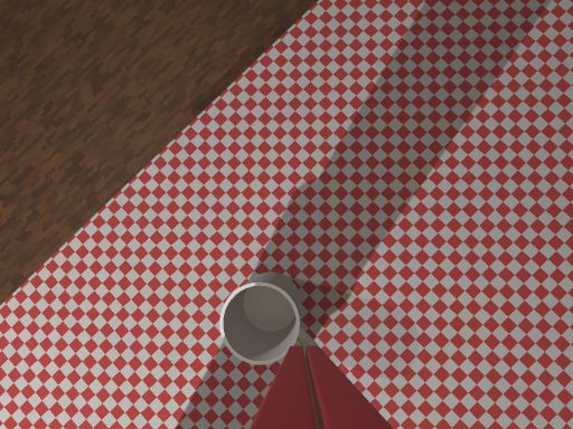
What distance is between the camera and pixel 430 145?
375 millimetres

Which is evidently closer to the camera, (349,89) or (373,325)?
(373,325)

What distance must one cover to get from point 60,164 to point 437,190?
138.5 cm

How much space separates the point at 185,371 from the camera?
1.207 ft

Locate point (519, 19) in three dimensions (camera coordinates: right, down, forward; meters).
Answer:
(0.280, -0.234, 0.382)

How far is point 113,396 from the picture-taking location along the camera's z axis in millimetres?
370

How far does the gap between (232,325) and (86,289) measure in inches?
8.08

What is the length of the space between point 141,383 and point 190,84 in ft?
3.76

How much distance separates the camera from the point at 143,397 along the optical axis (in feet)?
1.21

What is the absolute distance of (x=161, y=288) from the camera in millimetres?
378

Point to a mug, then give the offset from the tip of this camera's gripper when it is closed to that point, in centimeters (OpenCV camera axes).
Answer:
[263, 320], offset (-3.3, 6.5, 24.7)

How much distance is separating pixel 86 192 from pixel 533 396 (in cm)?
139.6

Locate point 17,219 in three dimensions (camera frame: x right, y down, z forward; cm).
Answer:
(-104.7, 2.0, 123.8)

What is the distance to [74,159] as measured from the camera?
1.25 m

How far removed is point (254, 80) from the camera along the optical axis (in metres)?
0.39

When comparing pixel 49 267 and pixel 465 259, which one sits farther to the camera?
pixel 49 267

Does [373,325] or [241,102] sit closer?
[373,325]

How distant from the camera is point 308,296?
0.37 metres
